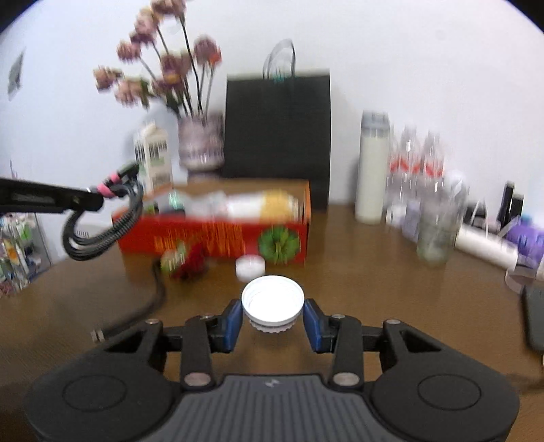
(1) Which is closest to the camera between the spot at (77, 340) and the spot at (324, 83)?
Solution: The spot at (77, 340), by the look of it.
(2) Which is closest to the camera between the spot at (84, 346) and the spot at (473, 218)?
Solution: The spot at (84, 346), by the look of it.
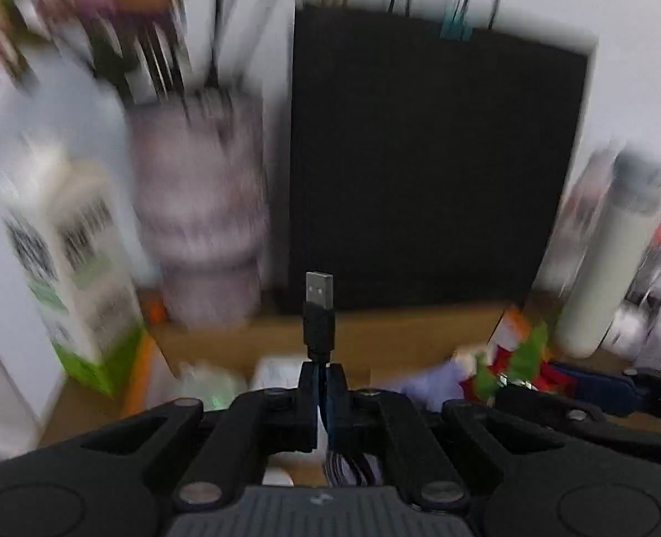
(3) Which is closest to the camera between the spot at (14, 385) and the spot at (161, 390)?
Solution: The spot at (161, 390), by the look of it.
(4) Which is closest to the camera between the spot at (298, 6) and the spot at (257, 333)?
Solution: The spot at (298, 6), by the look of it.
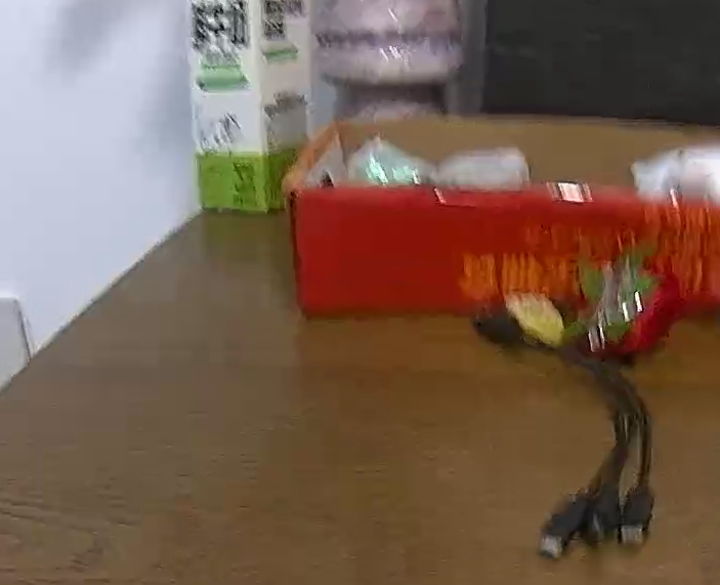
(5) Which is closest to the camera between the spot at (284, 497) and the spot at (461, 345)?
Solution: The spot at (284, 497), by the look of it.
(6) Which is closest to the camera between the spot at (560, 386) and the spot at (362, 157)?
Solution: The spot at (560, 386), by the look of it.
